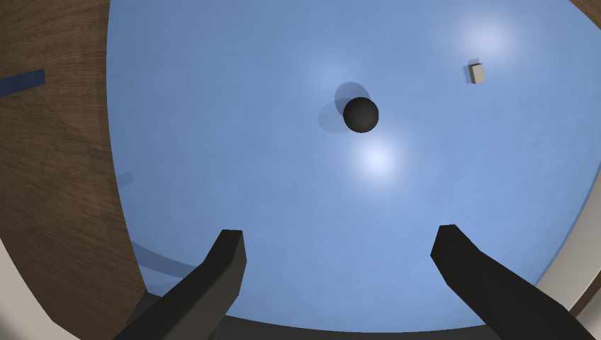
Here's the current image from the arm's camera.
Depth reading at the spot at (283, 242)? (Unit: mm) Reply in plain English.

The camera is 544 mm from the spot at (283, 242).

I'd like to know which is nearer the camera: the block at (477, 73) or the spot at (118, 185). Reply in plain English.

The block at (477, 73) sits closer.

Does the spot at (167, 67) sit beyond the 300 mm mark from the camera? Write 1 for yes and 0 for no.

1

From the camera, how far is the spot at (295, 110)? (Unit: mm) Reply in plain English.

The depth is 429 mm.

